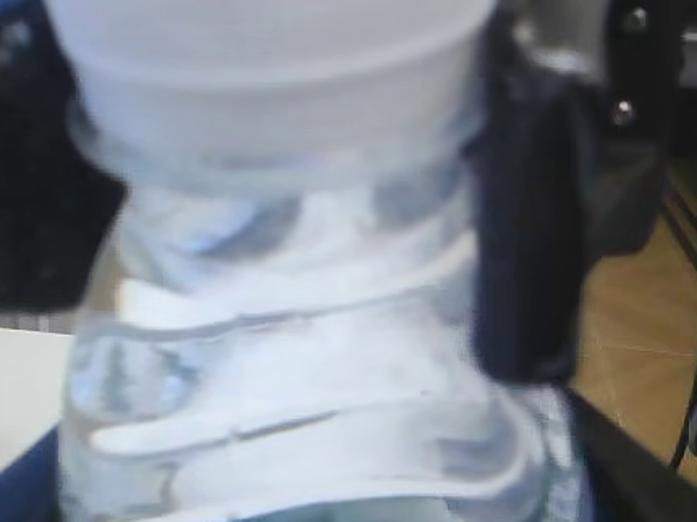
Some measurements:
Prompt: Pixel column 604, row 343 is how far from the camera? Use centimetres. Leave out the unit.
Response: 249.5

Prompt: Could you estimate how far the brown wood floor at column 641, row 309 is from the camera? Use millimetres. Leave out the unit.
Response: 2702

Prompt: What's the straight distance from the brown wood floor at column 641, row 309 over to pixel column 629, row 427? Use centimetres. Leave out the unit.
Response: 70.1

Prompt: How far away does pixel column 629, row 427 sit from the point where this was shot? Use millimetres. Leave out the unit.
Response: 2103

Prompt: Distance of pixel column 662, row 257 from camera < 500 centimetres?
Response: yep

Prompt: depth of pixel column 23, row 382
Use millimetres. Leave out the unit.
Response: 787

